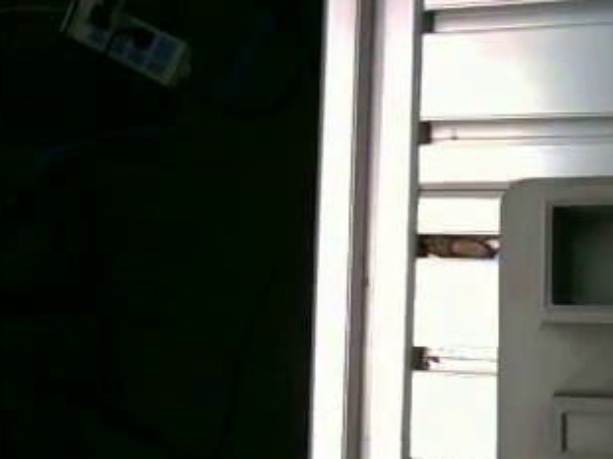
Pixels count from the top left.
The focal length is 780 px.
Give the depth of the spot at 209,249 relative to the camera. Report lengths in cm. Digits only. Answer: 114.4
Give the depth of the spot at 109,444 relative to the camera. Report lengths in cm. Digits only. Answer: 117.0
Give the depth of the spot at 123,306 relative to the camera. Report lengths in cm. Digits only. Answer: 118.3
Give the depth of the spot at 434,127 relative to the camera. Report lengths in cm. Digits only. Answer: 27.0
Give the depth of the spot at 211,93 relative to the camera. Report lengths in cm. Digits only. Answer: 116.9
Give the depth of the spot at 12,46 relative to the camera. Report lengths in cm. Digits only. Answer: 129.7
